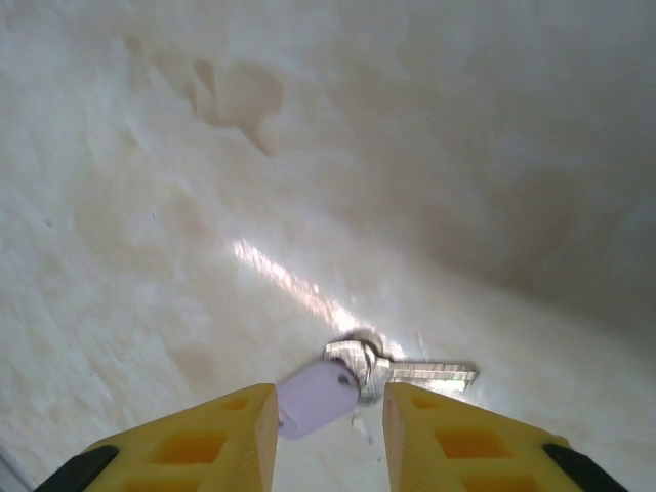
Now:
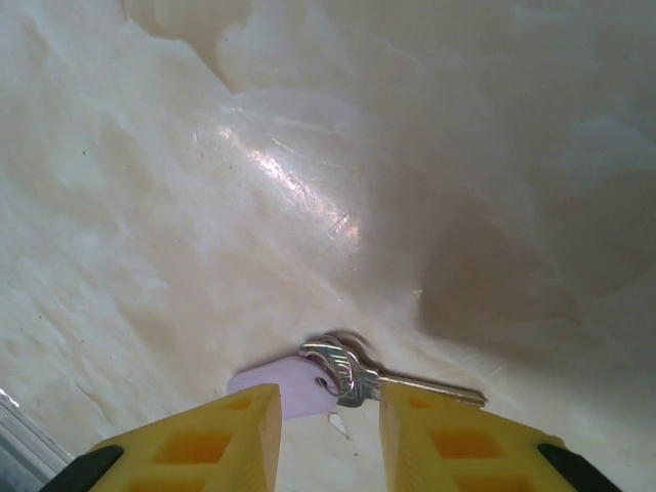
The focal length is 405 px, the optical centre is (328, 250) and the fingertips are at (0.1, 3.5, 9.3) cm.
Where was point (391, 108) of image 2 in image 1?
[378, 154]
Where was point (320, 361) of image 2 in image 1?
[342, 362]
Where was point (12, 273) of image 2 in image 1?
[73, 334]
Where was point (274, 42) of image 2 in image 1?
[298, 122]
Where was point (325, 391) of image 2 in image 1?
[347, 389]
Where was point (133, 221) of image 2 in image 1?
[188, 267]
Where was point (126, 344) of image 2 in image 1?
[169, 386]
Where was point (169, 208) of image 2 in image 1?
[218, 250]
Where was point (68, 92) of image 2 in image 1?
[147, 173]
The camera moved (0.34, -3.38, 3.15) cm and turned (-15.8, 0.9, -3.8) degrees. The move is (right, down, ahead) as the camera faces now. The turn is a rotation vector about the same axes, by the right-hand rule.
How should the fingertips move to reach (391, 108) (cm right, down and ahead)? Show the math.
In image 1: (378, 154)
Lens distortion: small
Without the rotation = (378, 154) rotated by (15.8, -0.9, 3.8) degrees = (388, 29)
Shift in y = 29 − 108 = -79 px
Pixels from centre = 29 − 250 = -221 px
Depth = (focal length × move down − pixels from centre × move ahead) / shift = (405 × (-3.38) − (-221) × 3.15) / (-79) = (-1368.9 − (-696.15)) / (-79) = -672.75 / (-79) = 8.5 cm
Right of the camera = (x − centre x) × depth / focal length = (391 − 328) × 8.5 / 405 = 1.3 cm
Down from the camera = (y − centre y) × depth / focal length = (108 − 250) × 8.5 / 405 = -3.0 cm
From the fingertips = (right, down, depth) − fingertips = (1.3, -3.0, 8.5) − (0.1, 3.5, 9.3) = (1.2, -6.5, -0.8) cm
Would the fingertips close on that exact spot? no
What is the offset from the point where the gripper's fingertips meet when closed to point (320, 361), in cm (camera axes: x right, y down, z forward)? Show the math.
In image 1: (342, 362)
Lens distortion: small
Without the rotation = (342, 362) rotated by (15.8, -0.9, 3.8) degrees = (332, 248)
Shift in y = 248 − 361 = -113 px
Pixels from centre = 248 − 250 = -2 px
Depth = (focal length × move down − pixels from centre × move ahead) / shift = (405 × (-3.38) − (-2) × 3.15) / (-113) = (-1368.9 − (-6.3)) / (-113) = -1362.6 / (-113) = 12.1 cm
Right of the camera = (x − centre x) × depth / focal length = (320 − 328) × 12.1 / 405 = -0.2 cm
Down from the camera = (y − centre y) × depth / focal length = (361 − 250) × 12.1 / 405 = 3.3 cm
From the fingertips = (right, down, depth) − fingertips = (-0.2, 3.3, 12.1) − (0.1, 3.5, 9.3) = (-0.3, -0.2, 2.8) cm
Would the fingertips close on that exact spot? no
